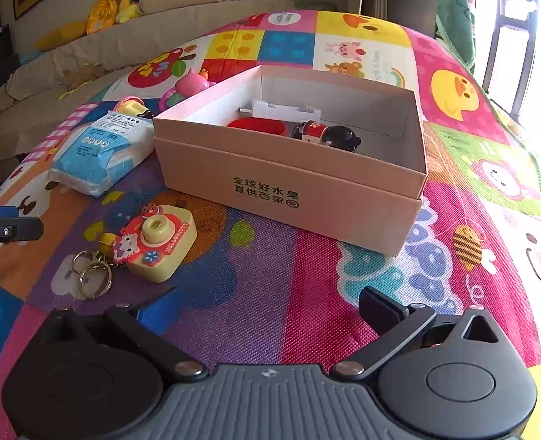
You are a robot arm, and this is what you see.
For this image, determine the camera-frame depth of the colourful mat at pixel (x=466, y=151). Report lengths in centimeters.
32.4

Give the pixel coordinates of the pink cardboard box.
(x=287, y=180)

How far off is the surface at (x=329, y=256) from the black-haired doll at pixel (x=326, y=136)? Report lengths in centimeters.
13.0

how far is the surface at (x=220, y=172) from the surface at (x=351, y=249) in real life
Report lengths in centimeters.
10.8

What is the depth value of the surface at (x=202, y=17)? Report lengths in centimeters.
96.8

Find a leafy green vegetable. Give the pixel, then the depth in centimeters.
no leafy green vegetable in this image

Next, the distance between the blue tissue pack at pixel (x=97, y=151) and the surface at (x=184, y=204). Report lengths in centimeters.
10.5

